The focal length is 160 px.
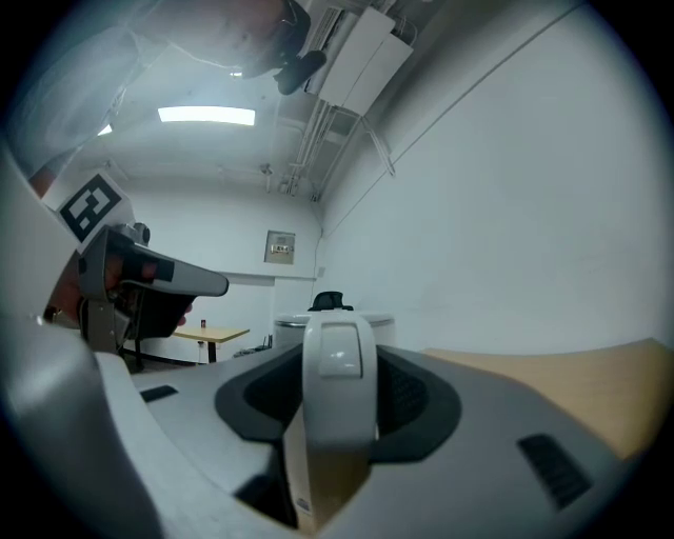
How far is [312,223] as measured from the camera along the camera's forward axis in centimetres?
248.3

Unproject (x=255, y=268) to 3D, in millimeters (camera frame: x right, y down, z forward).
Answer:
(-1147, 2, 2011)

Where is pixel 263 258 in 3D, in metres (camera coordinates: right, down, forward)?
(-1.060, -0.145, 2.088)

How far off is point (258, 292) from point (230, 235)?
89.5cm

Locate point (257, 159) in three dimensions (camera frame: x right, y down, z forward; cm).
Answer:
(-113.3, -150.3, 179.4)

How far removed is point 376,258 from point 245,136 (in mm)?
2117

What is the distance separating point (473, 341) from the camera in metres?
0.529

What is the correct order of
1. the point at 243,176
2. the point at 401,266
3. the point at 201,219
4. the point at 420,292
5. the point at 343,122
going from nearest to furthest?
the point at 420,292, the point at 401,266, the point at 343,122, the point at 201,219, the point at 243,176

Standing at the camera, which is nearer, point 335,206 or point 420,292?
point 420,292

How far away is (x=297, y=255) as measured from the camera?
7.506 feet

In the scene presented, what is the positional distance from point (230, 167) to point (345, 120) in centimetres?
172.1

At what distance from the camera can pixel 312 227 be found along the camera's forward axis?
2467 mm

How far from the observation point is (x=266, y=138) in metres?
1.528

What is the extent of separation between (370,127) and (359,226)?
1000 mm

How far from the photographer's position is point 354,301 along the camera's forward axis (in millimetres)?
1463

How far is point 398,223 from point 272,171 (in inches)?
69.93

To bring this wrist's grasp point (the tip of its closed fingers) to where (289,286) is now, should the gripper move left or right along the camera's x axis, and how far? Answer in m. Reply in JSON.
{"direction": "left", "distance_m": 0.709}

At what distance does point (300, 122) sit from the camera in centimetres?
141.5

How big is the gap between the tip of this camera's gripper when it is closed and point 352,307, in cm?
129.4

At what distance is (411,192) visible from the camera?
91.3cm

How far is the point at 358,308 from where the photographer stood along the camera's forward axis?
1.392 meters

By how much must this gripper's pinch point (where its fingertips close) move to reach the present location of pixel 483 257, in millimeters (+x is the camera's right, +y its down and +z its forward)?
(605, -101, 424)

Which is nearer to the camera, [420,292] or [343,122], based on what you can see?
[420,292]

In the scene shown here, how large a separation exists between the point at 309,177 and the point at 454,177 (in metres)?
2.080

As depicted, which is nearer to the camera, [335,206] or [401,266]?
[401,266]

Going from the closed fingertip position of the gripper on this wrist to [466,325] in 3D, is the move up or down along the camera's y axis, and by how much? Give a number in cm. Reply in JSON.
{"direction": "down", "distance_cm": 19.8}

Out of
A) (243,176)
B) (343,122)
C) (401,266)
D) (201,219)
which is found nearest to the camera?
(401,266)
